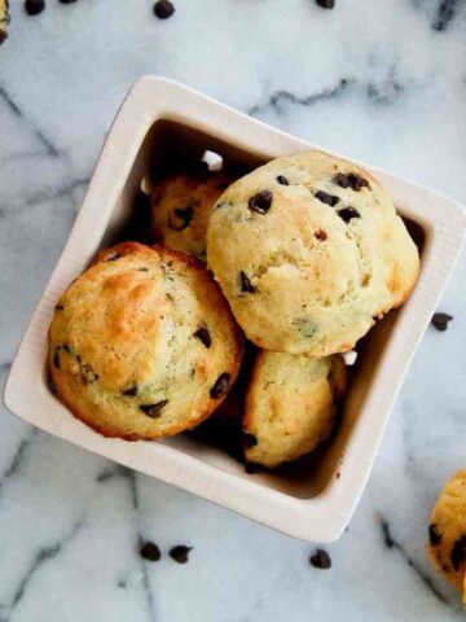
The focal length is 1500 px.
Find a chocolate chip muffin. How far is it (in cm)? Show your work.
Position in the image: (308, 254)
Edges: (218, 202), (399, 303)
Size in pixels = sqrt((399 - 218)^2 + (303 - 202)^2) = 207 px
Real size: about 6.8 cm
Distance from the camera = focal length * real size / size in pixels = 1500 * 6.8 / 207 = 49.3 cm
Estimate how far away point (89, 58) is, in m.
0.63
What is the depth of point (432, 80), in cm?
64.3
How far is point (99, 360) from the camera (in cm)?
49.7
